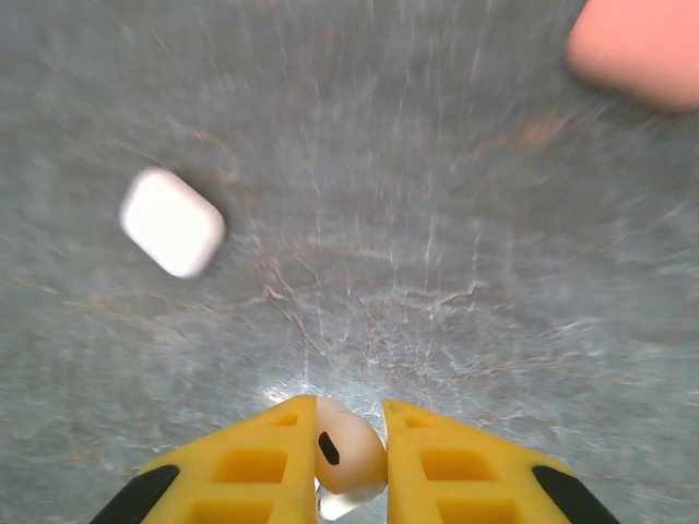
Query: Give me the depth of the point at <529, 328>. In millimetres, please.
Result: about 186 mm
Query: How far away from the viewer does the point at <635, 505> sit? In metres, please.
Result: about 0.173 m
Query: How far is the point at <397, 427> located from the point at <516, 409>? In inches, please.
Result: about 5.3 in
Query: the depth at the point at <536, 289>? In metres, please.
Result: about 0.185 m
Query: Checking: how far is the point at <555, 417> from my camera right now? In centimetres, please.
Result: about 18.2 cm
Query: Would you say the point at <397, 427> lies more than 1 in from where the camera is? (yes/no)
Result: yes
